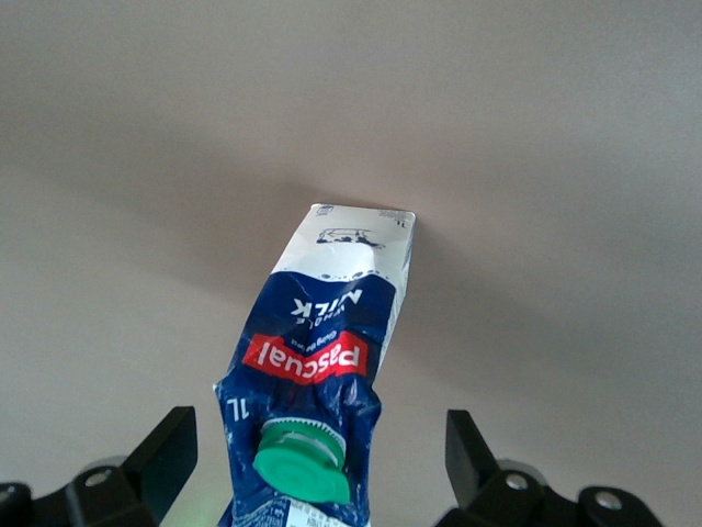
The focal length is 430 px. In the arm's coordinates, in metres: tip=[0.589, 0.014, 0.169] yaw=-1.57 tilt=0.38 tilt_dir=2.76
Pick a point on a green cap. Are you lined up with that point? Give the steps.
Green cap: at (298, 460)
Where the gripper would land: (325, 419)
Gap right in the picture ≈ -0.003 m
Gap up in the picture ≈ 0.010 m, ignoring height (the point only appears below the landing spot because of the viewpoint)
Picture right, in the arm's axes = (cos(yaw), sin(yaw)) = (cos(-1.57), sin(-1.57)) = (0.001, -1.000)
Picture up, in the arm's axes = (-sin(yaw), cos(yaw)) = (1.000, 0.001)
Move = gap right × picture right + gap up × picture up = -0.003 × (0.001, -1.000) + 0.010 × (1.000, 0.001) = (0.010, 0.003) m
Goal = tip + move = (0.589, 0.014) + (0.010, 0.003) = (0.599, 0.017) m
Distance to move = √(0.010² + 0.003²) = 0.010 m
Lined up (within 0.02 m)? 0.010 < 0.02, so yes
